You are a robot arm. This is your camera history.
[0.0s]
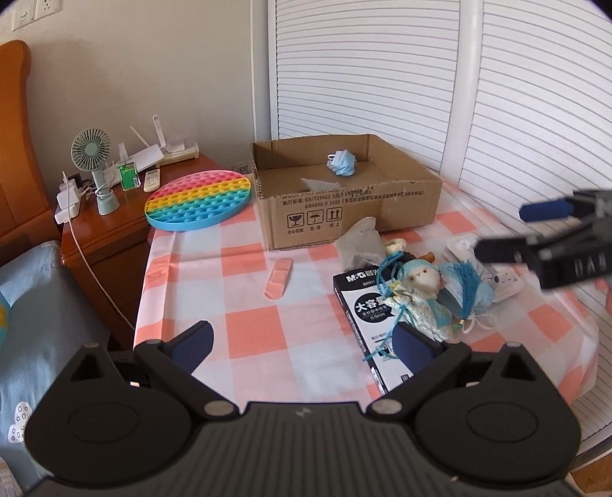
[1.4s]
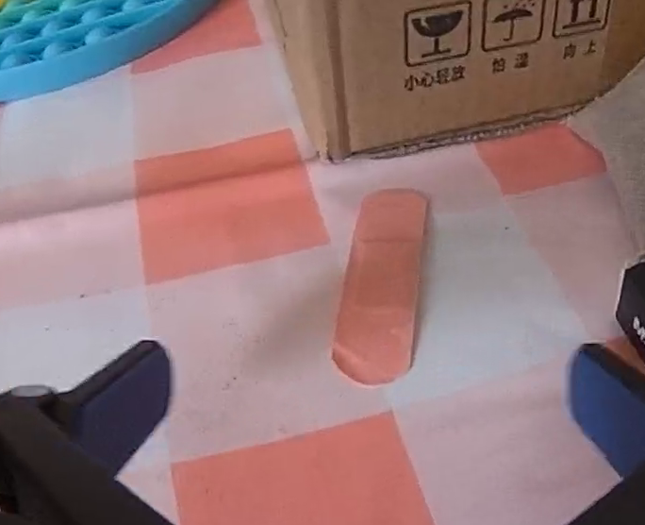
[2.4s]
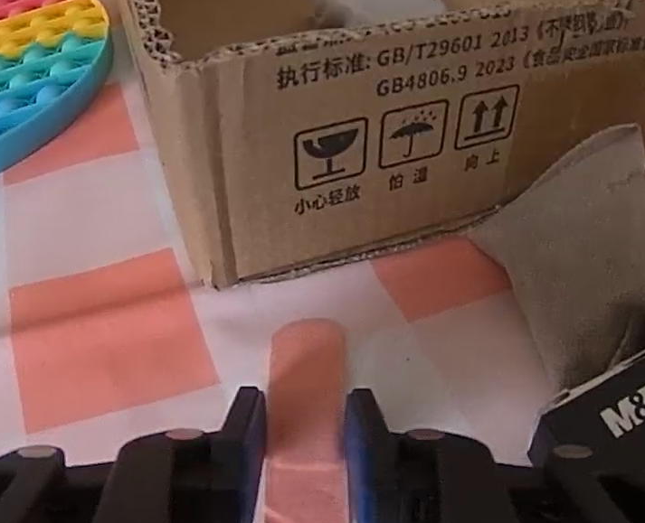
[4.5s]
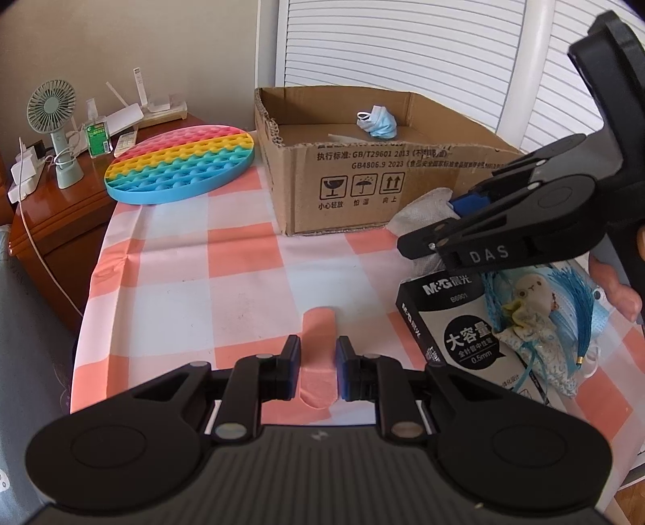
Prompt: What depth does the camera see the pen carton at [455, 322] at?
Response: Approximately 16.4 centimetres.

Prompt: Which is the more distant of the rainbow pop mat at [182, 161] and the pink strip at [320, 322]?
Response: The rainbow pop mat is the farther one.

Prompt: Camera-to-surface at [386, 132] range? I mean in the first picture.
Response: About 68.0 centimetres.

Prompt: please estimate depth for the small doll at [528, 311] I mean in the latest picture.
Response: Close to 13.9 centimetres.

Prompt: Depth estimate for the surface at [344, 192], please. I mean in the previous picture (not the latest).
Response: Close to 18.7 centimetres.

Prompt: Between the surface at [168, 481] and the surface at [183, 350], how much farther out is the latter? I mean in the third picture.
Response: It's 9.7 centimetres deeper.

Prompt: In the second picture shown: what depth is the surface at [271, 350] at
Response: Around 18.3 centimetres.

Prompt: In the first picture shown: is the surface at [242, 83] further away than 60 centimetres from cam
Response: Yes.

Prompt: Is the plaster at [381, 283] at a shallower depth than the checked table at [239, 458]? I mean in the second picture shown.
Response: No.

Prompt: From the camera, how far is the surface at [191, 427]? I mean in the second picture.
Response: Its depth is about 17.0 centimetres.

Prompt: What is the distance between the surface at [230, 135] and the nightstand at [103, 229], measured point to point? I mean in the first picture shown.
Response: Roughly 66.0 centimetres in a straight line.

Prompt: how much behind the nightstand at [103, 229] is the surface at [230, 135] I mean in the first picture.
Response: Estimated 49.2 centimetres.

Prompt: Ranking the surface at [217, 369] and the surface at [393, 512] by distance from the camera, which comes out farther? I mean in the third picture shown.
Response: It's the surface at [217, 369].

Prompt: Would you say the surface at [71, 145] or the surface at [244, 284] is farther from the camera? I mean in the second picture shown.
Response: The surface at [71, 145] lies farther out.

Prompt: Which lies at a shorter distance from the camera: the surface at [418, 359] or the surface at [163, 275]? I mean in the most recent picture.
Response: The surface at [418, 359], it seems.

